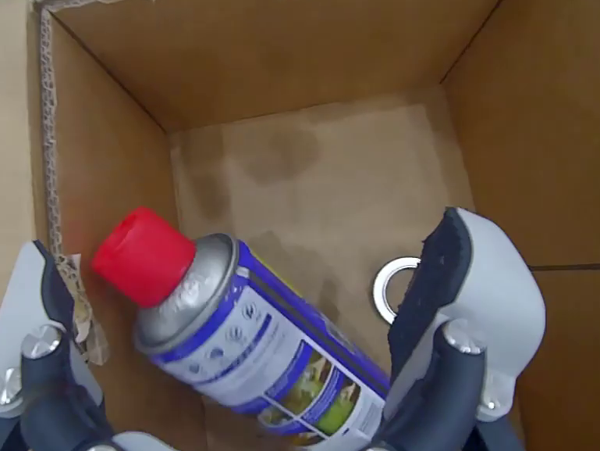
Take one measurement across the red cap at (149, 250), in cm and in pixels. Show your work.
Physical size ≈ 3.2 cm
Edge pixels: (118, 290), (170, 225)
Size in the image = √((170 - 118)² + (290 - 225)²) = 83 px
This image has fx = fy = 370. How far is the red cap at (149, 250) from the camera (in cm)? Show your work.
Depth = focal length · physical size / size in the image = 370 · 3.2 / 83 = 14.3 cm
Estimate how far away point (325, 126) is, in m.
0.274
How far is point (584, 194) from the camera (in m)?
0.153
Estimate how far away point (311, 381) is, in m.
0.149
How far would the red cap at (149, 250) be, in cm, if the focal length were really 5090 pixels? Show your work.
Depth = focal length · physical size / size in the image = 5090 · 3.2 / 83 = 196.2 cm
